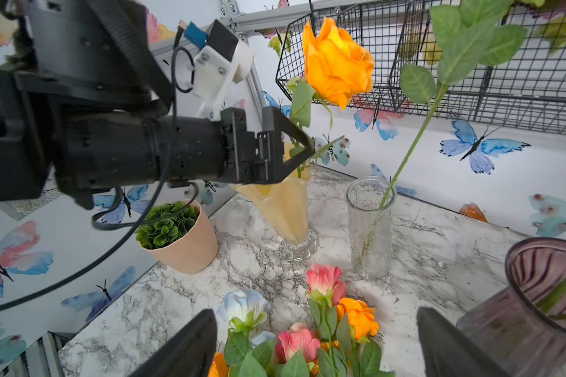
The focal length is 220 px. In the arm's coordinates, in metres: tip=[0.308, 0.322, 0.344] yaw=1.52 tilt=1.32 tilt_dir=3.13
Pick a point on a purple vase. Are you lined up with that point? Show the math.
Purple vase: at (562, 304)
Where the gripper would land if lowered straight down: below the image
Error right in the image ≈ 0.229 m
Error up in the image ≈ 0.067 m
Image right, in the arm's axes = (cos(yaw), sin(yaw)) = (cos(1.52), sin(1.52)) = (0.051, 0.999)
Image up, in the arm's axes = (-sin(yaw), cos(yaw)) = (-0.999, 0.051)
Move = error right × image right + error up × image up = 0.229 × (0.051, 0.999) + 0.067 × (-0.999, 0.051) = (-0.055, 0.232) m
New position = tip + move = (0.308, 0.322) + (-0.055, 0.232) = (0.253, 0.554) m
Distance to move = √((-0.055)² + 0.232²) = 0.238 m
Lined up (within 0.02 m)? 0.238 ≥ 0.02, so no
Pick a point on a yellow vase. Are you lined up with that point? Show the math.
Yellow vase: at (284, 205)
Where the gripper would land if lowered straight down: below the image
Error right in the image ≈ -0.071 m
Error up in the image ≈ 0.227 m
Image right, in the arm's axes = (cos(yaw), sin(yaw)) = (cos(1.52), sin(1.52)) = (0.051, 0.999)
Image up, in the arm's axes = (-sin(yaw), cos(yaw)) = (-0.999, 0.051)
Move = error right × image right + error up × image up = -0.071 × (0.051, 0.999) + 0.227 × (-0.999, 0.051) = (-0.230, -0.059) m
New position = tip + move = (0.308, 0.322) + (-0.230, -0.059) = (0.078, 0.263) m
Distance to move = √((-0.230)² + (-0.059)²) = 0.237 m
Lined up (within 0.02 m)? 0.237 ≥ 0.02, so no
